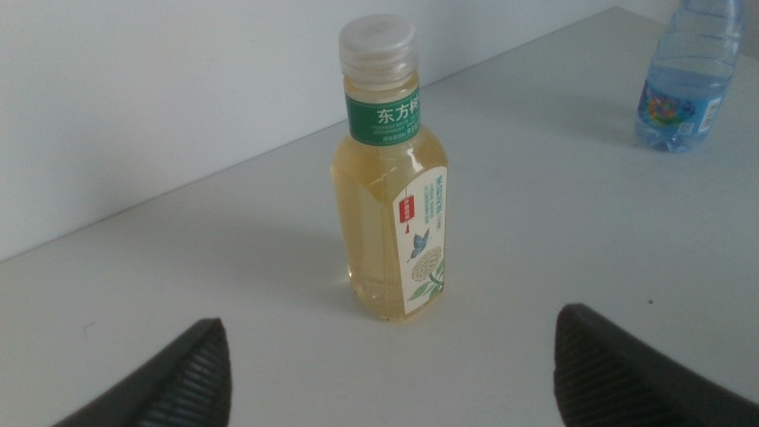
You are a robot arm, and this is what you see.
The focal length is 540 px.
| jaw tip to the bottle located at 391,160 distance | 0.182 metres |
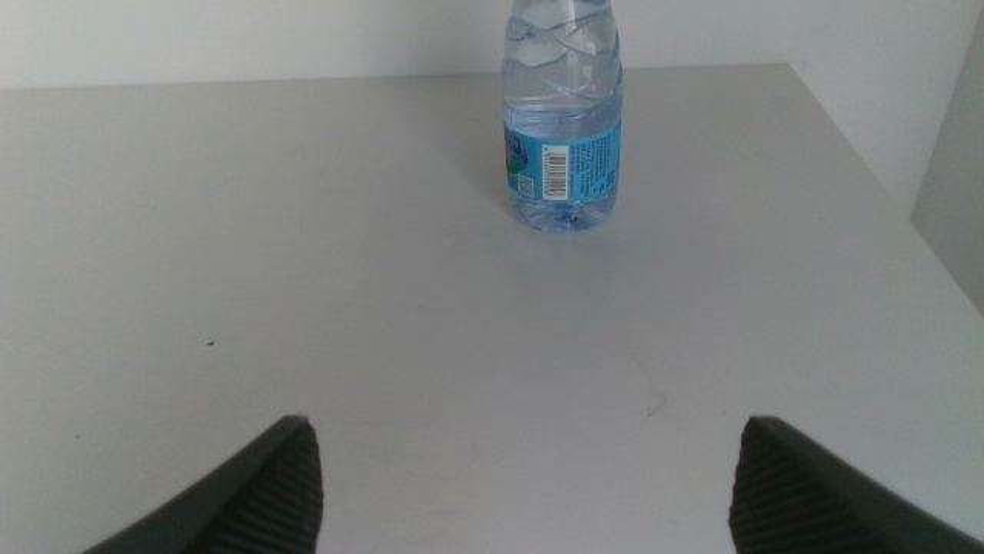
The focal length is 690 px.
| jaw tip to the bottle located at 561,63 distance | 0.278 metres |
